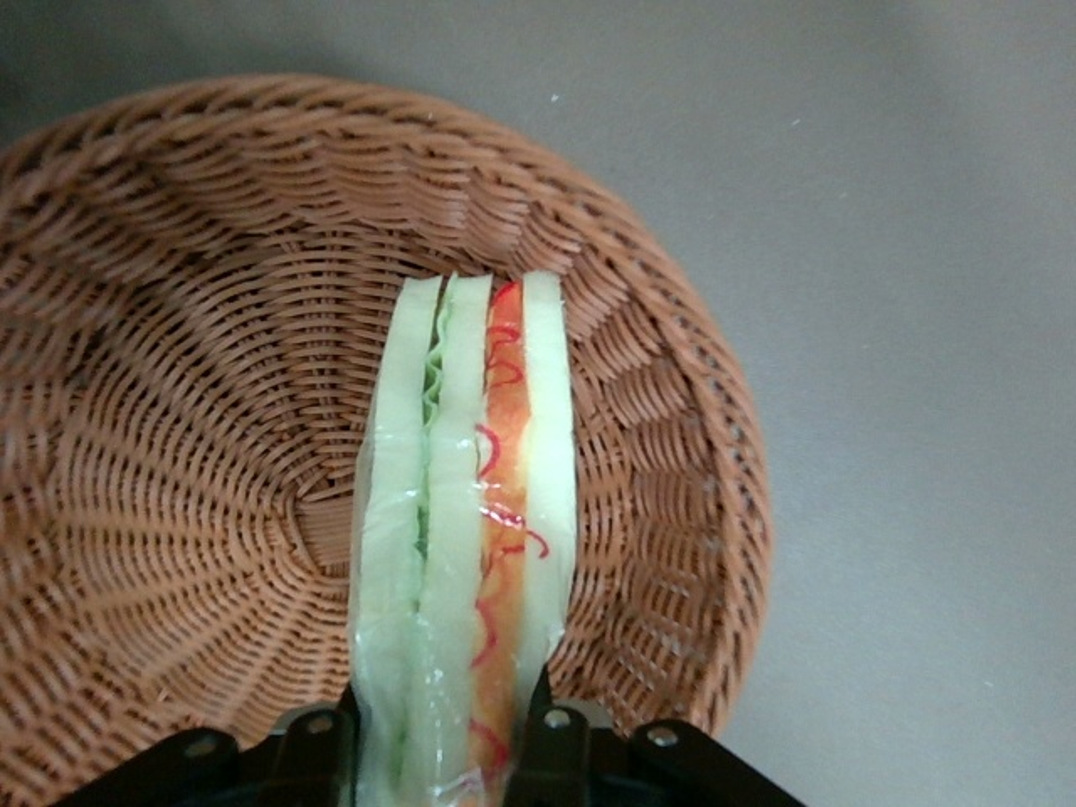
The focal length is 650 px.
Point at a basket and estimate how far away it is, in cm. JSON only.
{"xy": [187, 422], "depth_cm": 23.3}
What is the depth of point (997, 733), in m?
0.302
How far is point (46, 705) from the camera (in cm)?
22.0
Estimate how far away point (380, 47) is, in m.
0.235
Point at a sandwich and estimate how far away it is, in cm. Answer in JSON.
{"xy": [463, 506], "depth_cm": 13.3}
